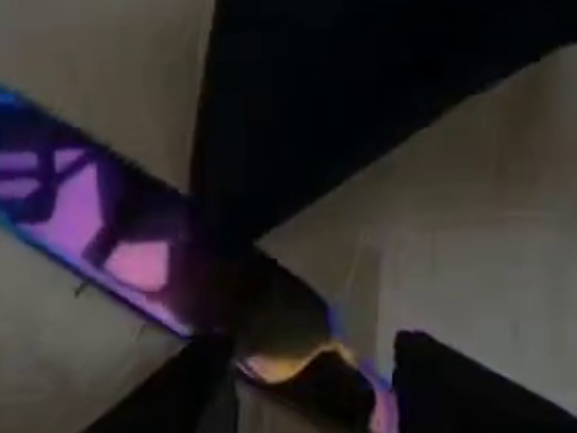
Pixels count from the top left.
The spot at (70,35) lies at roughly 11 cm from the camera.
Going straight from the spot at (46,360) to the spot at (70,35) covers 5 cm.
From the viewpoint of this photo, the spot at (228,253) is 11 cm away.
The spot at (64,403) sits 9 cm from the camera.
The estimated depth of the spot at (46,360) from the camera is 9 cm.
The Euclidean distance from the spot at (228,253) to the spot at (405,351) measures 3 cm.
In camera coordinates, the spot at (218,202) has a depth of 11 cm.
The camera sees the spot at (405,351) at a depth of 10 cm.
